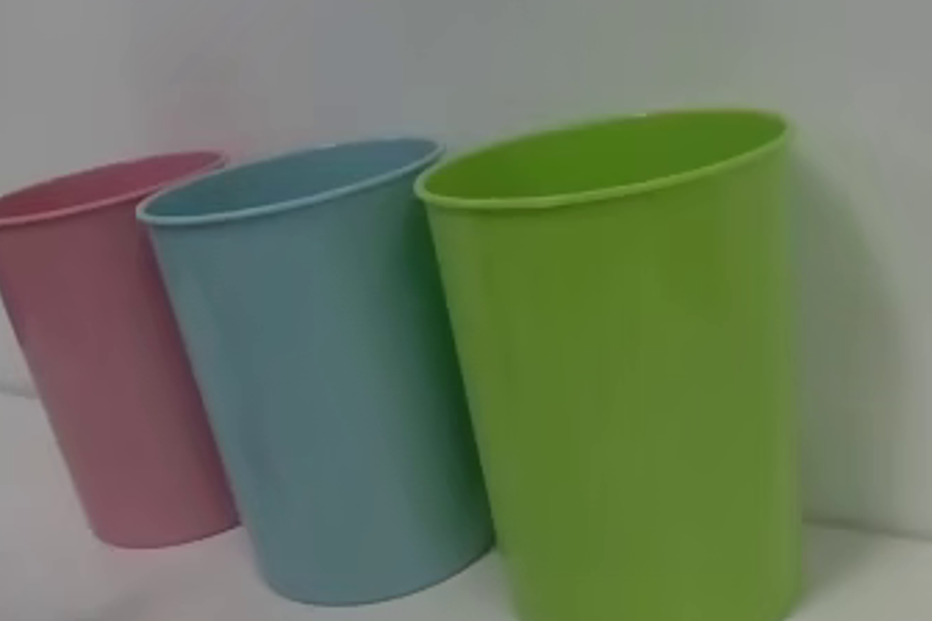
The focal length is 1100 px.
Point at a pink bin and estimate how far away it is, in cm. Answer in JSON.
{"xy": [109, 347], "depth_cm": 64.1}
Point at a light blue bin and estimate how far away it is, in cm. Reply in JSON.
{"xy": [337, 364], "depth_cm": 53.1}
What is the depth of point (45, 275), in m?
0.622
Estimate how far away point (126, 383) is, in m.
0.655
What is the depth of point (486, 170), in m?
0.537
